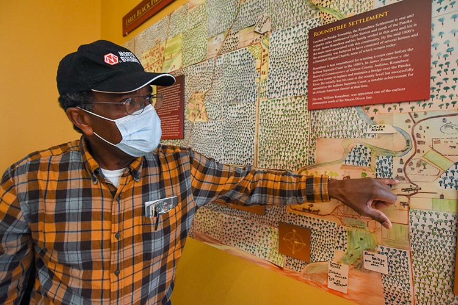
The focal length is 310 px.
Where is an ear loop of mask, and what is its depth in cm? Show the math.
Position in the image: (100, 117)
Edges: (80, 107), (115, 146)
Size in the image = sqrt((115 - 80)^2 + (146 - 107)^2) = 52 px
Physical size: about 11.6 cm
Distance from the camera = focal length * physical size / size in the image = 310 * 11.6 / 52 = 69.2 cm
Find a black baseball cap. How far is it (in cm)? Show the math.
Position in the image: (105, 71)
Edges: (58, 68), (173, 75)
Size in the image = sqrt((173 - 58)^2 + (75 - 68)^2) = 115 px
Physical size: about 24.4 cm
Distance from the camera = focal length * physical size / size in the image = 310 * 24.4 / 115 = 65.8 cm
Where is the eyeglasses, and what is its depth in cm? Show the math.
Position in the image: (138, 103)
Edges: (87, 104), (162, 100)
Size in the image = sqrt((162 - 87)^2 + (104 - 100)^2) = 75 px
Physical size: about 16.9 cm
Distance from the camera = focal length * physical size / size in the image = 310 * 16.9 / 75 = 69.9 cm
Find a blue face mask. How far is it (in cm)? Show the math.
Position in the image: (137, 132)
Edges: (94, 132), (161, 133)
Size in the image = sqrt((161 - 94)^2 + (133 - 132)^2) = 67 px
Physical size: about 15.0 cm
Distance from the camera = focal length * physical size / size in the image = 310 * 15.0 / 67 = 69.4 cm
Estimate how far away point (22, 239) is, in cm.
65.4
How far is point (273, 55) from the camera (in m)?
0.836
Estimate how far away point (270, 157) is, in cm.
85.0
